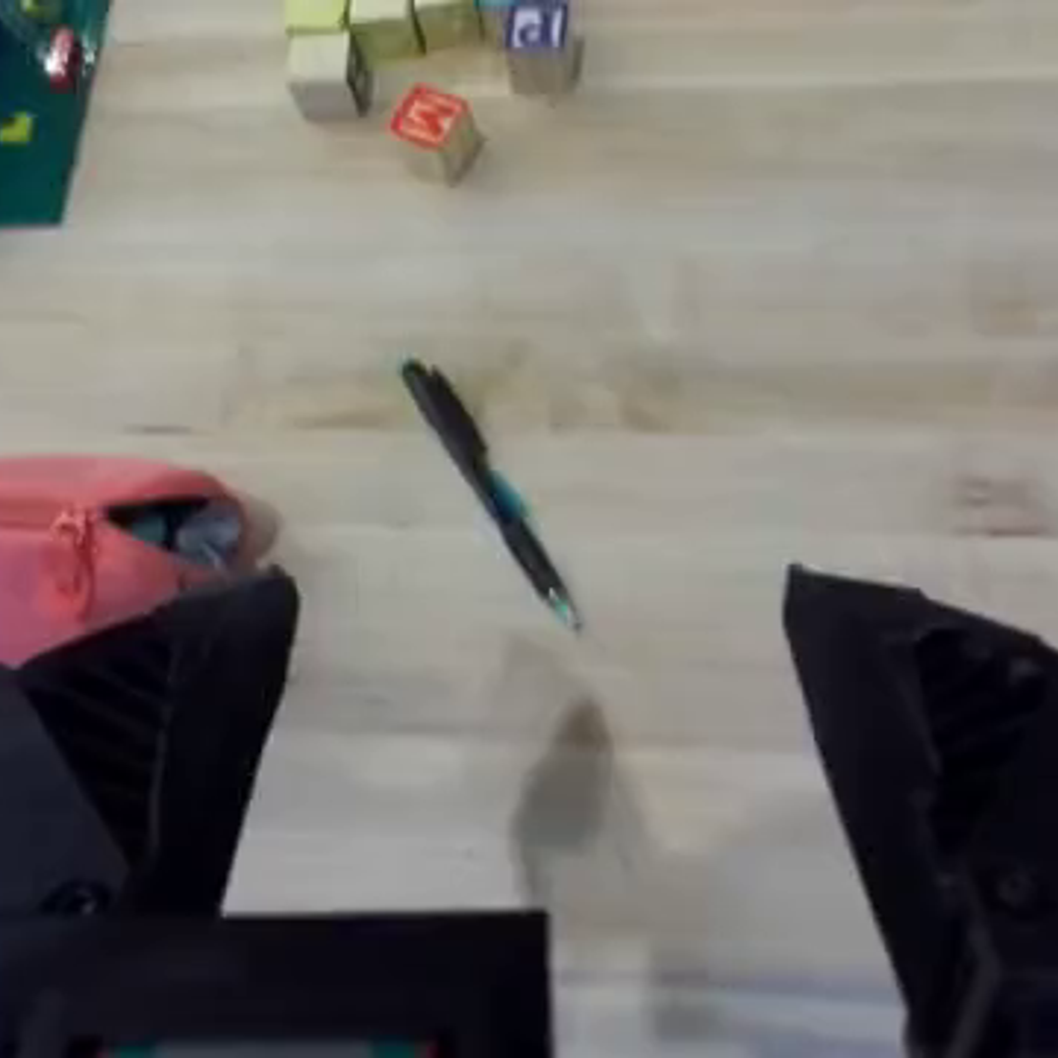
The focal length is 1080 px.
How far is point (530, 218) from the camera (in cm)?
51.1
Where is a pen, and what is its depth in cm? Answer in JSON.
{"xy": [445, 412], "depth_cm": 47.4}
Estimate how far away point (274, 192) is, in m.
0.53
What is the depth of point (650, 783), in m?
0.42
